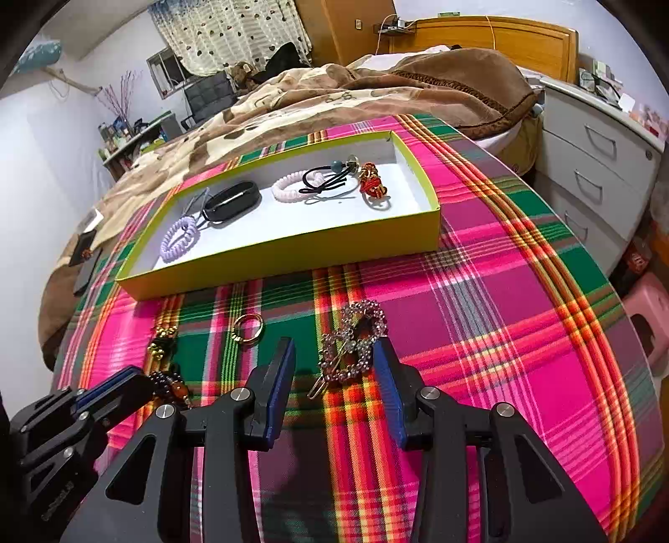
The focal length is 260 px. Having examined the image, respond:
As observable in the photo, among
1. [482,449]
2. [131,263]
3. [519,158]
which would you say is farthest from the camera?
[519,158]

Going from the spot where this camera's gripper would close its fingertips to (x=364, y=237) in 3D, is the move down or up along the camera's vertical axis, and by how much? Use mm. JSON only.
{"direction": "up", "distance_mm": 62}

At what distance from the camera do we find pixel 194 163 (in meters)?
0.659

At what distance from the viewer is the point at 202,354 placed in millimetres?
150

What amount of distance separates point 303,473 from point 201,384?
0.274 feet

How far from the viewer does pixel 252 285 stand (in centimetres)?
17.8

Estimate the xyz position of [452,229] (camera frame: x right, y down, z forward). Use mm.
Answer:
(85, -36, 167)

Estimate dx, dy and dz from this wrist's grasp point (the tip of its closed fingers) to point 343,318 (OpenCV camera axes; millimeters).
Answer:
(5, -15, 12)

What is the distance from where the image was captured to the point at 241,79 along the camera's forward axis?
170.9 centimetres

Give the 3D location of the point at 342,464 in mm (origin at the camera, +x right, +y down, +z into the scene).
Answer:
(4, 83, 95)

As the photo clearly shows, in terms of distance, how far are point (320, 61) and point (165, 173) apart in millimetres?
1953

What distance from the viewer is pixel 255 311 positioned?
163 mm

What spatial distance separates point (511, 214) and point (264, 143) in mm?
595

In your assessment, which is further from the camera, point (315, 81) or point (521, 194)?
point (315, 81)

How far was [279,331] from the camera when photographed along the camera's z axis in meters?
0.149

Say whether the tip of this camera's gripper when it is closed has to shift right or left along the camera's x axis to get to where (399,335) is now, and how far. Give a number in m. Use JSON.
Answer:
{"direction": "right", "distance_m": 0.034}

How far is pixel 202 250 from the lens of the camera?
0.222m

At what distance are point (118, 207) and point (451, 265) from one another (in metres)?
0.960

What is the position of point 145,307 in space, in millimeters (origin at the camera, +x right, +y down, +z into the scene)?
(-177, 26, 196)

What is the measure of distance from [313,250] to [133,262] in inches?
7.89

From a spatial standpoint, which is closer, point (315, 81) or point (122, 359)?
point (122, 359)

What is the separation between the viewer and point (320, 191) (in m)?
0.218

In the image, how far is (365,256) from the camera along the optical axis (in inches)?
6.39

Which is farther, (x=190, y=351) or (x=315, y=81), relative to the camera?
(x=315, y=81)

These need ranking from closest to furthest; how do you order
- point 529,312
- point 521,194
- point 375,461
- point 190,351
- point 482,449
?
point 482,449, point 375,461, point 529,312, point 190,351, point 521,194

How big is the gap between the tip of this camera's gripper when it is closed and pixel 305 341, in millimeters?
20

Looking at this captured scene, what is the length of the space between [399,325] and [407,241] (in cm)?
5.2
